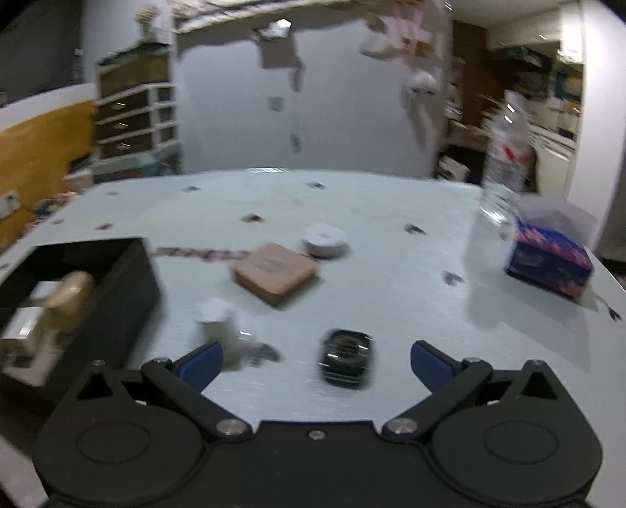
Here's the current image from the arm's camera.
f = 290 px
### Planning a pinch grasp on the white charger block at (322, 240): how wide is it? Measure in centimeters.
4.8 cm.

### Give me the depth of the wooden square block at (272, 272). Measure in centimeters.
27.6 cm.

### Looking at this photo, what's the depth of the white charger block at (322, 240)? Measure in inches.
12.8 in.

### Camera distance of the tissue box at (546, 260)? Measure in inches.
10.1 in.

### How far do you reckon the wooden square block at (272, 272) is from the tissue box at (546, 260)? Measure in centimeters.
30.3 cm.

